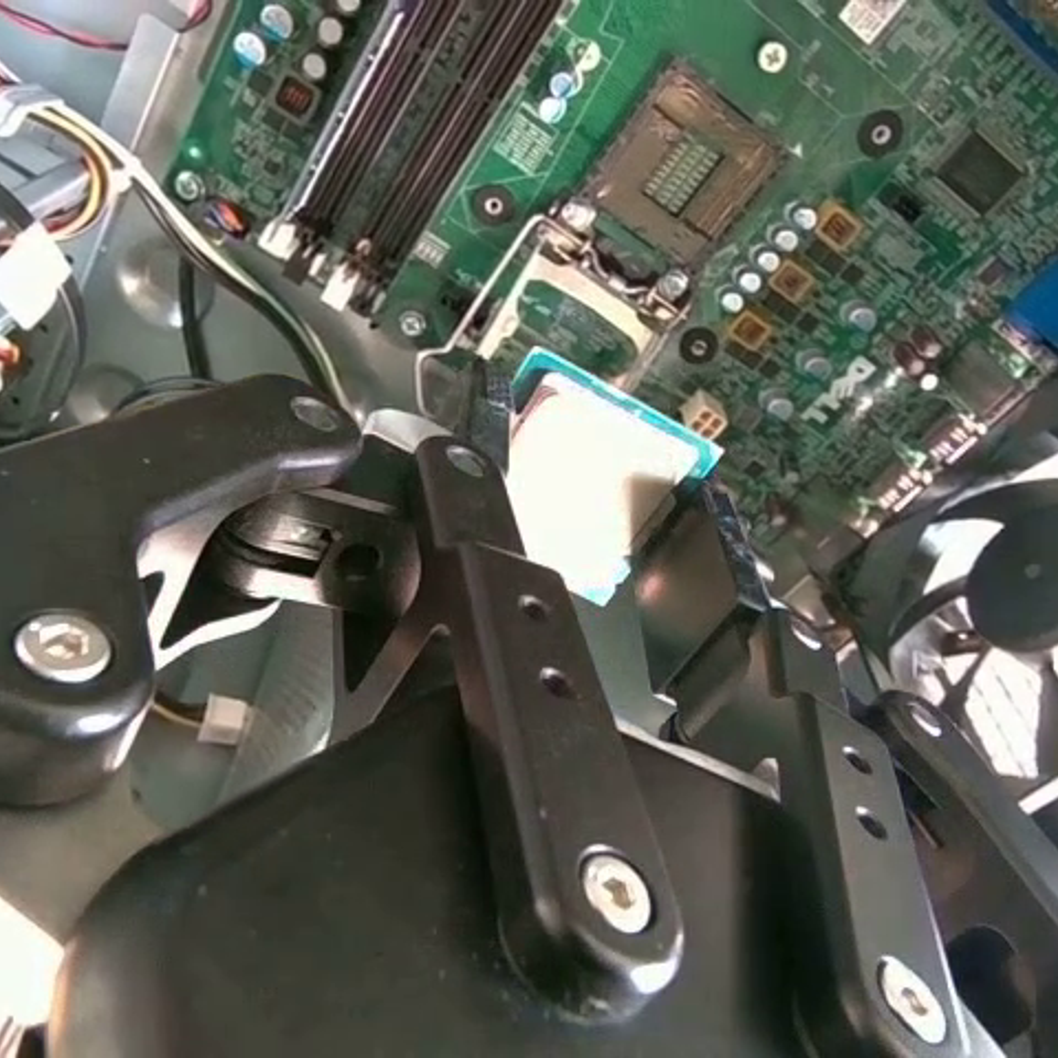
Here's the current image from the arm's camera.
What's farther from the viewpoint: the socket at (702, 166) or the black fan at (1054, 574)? the socket
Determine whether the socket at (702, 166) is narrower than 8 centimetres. yes
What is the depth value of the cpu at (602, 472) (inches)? 5.9 inches
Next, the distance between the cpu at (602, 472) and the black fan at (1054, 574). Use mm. 111 millimetres
